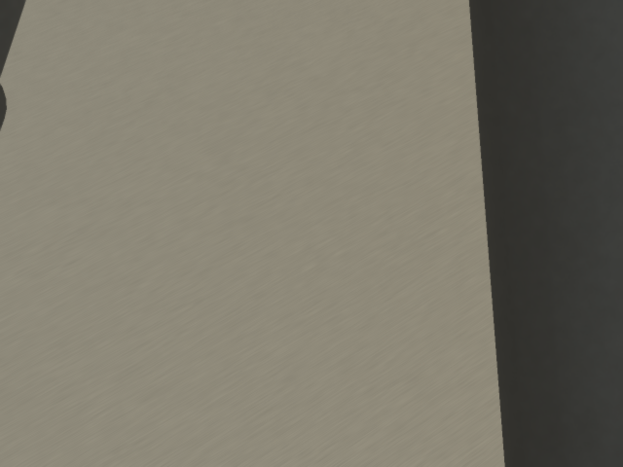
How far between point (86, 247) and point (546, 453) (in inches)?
37.16

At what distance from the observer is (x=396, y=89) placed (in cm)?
186.9

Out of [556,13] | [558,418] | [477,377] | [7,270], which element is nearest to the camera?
[556,13]

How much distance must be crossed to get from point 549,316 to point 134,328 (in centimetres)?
84.0

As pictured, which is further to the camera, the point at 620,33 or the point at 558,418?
the point at 558,418

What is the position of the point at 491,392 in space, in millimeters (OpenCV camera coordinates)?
(102, 90, 1408)

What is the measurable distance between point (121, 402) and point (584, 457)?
745 millimetres

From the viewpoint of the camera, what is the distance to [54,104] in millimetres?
1862

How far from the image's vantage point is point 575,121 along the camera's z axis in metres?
0.655

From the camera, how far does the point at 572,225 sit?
26.22 inches

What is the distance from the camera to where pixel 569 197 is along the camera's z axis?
66.4 cm

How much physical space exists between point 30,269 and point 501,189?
36.87 inches

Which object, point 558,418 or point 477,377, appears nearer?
point 558,418

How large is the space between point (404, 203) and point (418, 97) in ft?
0.668

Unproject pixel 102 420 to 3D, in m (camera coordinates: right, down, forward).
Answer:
(-0.117, 0.105, 1.391)

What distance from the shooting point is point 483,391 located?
1.409 m

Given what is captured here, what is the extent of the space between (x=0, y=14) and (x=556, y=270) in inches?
11.93

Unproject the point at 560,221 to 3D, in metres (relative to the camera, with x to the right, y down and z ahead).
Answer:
(0.067, -0.003, 0.667)

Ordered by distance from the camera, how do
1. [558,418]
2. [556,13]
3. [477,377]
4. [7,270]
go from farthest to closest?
[7,270] → [477,377] → [558,418] → [556,13]

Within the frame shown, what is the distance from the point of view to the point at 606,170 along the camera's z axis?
65.8 cm

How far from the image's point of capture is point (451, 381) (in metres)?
1.421

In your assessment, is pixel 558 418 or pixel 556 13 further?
pixel 558 418

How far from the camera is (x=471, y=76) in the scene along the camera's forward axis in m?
1.890
